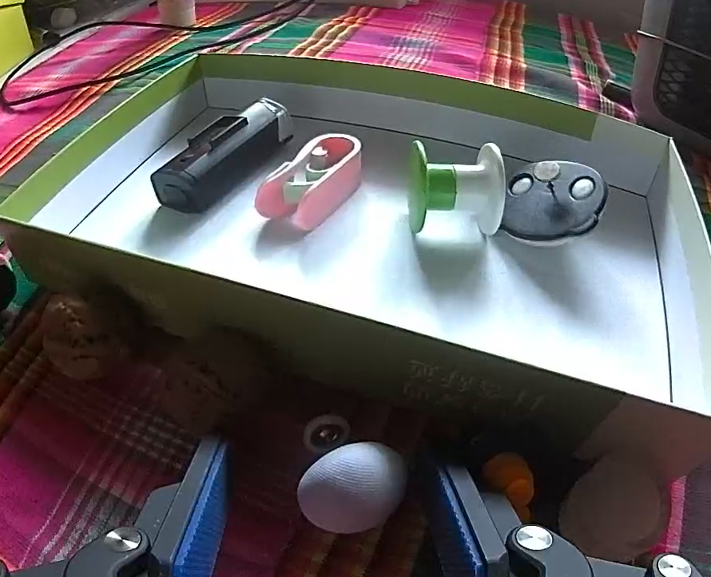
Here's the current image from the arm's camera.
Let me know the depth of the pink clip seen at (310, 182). Looks like 0.188 m.
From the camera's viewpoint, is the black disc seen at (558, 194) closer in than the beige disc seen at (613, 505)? nope
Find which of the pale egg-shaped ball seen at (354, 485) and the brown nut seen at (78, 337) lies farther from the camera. It's the brown nut.
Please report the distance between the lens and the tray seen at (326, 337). About 0.118 m from the camera.
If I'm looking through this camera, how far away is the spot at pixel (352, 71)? I'd estimate 0.216 m.
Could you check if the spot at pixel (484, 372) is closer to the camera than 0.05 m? nope
